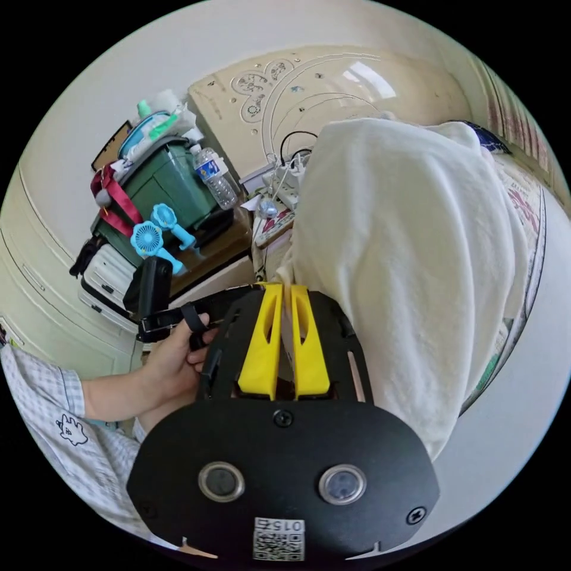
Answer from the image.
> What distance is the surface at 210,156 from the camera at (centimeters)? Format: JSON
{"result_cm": 66.2}
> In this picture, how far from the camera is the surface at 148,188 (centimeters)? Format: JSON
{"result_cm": 61.9}
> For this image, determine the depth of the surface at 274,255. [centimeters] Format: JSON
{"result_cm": 50.2}
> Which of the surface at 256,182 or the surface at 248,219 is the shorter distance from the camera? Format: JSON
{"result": "surface at 248,219"}
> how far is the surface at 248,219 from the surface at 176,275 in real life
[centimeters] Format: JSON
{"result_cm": 39.7}
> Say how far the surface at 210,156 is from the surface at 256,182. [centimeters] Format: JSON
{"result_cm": 41.1}
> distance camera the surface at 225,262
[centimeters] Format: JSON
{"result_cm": 65.1}
